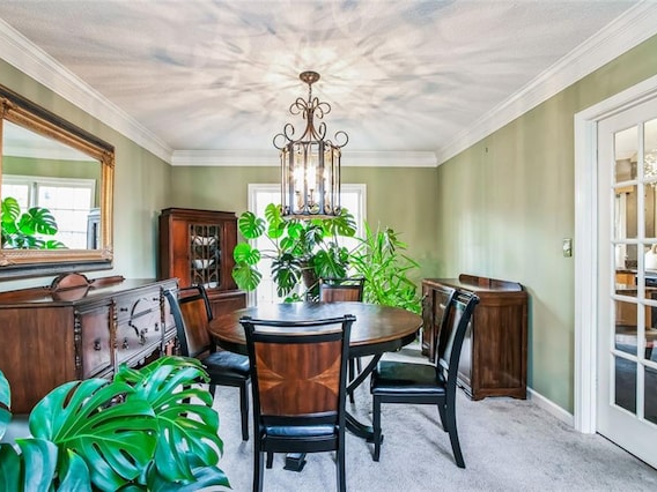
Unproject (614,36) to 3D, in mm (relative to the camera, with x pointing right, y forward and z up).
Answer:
(1580, 2130, 1158)

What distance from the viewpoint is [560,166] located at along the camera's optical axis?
105 inches

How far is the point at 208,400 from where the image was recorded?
1.05 metres

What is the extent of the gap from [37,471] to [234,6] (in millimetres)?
2001

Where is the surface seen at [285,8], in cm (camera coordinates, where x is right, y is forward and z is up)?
(-21, 198, 118)

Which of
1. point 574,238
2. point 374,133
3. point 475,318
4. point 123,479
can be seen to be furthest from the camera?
point 374,133

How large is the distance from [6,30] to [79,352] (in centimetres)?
176

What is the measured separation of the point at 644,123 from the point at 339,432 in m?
2.27

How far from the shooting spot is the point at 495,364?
3.03 meters

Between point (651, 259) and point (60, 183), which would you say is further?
point (60, 183)

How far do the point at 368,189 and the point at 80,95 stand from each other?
3222 mm

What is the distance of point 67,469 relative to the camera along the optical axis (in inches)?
31.7

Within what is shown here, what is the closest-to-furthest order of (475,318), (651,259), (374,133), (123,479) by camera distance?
(123,479)
(651,259)
(475,318)
(374,133)

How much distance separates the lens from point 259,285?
5295 mm

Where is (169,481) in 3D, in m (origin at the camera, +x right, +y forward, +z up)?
(-0.37, 0.93, -0.54)

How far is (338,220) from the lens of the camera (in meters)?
4.30

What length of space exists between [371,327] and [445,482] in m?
0.85

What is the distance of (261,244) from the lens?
522 centimetres

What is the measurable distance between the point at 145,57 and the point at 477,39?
6.60ft

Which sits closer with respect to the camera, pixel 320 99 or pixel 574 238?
pixel 574 238

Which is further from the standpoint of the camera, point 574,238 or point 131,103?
point 131,103

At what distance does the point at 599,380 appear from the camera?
94.7 inches

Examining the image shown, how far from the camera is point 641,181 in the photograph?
2.14 meters
